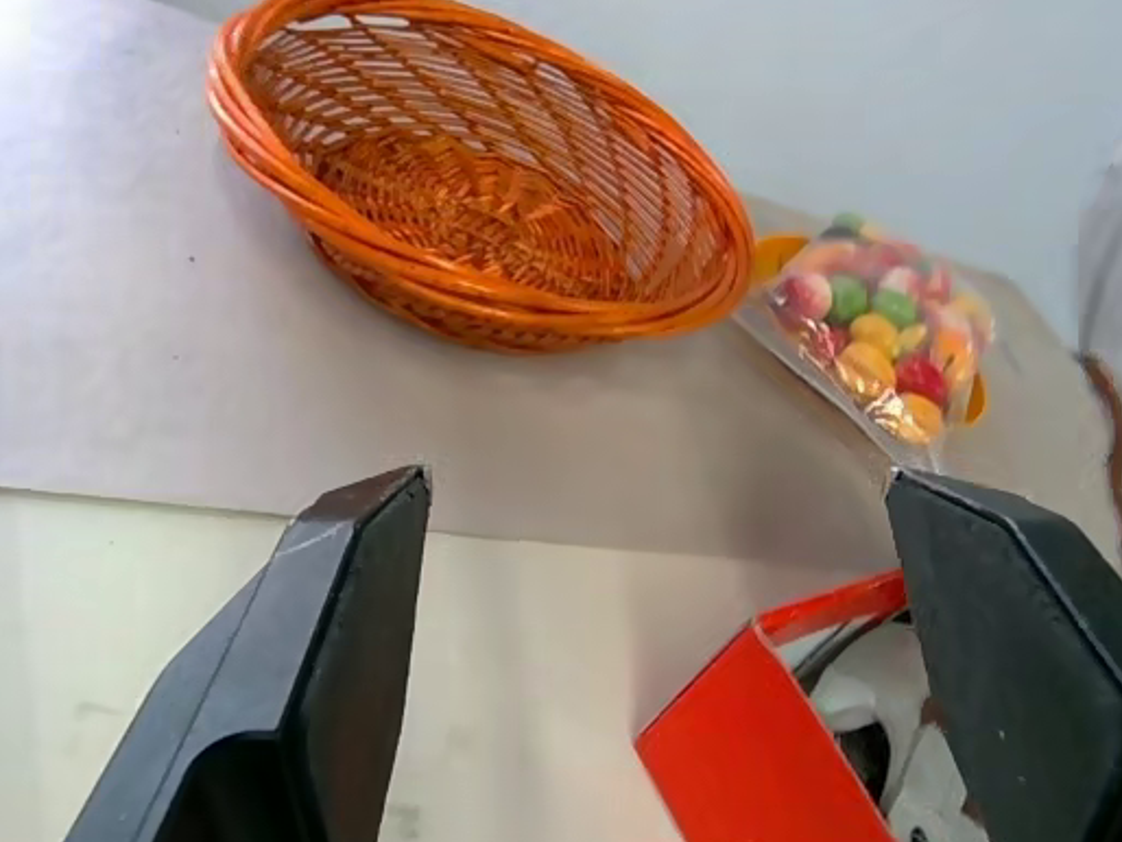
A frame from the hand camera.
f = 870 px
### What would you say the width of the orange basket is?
Best guess: 22.1 cm.

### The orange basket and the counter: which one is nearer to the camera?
Closer: the counter

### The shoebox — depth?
Estimated at 22.4 cm.

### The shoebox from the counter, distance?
Close to 26.8 cm.

